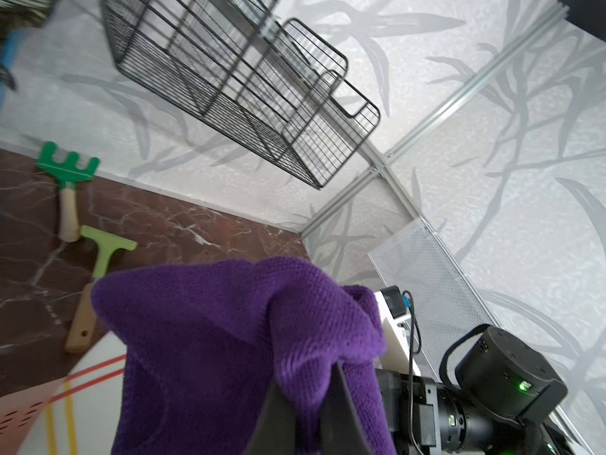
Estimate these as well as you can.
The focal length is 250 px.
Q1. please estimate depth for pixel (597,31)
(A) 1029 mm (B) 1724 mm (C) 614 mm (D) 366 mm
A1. (C)

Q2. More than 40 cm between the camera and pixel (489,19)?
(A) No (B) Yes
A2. (B)

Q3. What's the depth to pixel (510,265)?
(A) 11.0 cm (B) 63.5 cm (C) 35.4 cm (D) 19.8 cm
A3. (B)

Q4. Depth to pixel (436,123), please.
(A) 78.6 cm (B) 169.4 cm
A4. (A)

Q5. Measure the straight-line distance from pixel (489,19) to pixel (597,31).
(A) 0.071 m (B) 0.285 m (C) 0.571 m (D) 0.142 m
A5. (B)

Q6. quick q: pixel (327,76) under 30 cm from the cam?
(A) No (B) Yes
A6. (A)

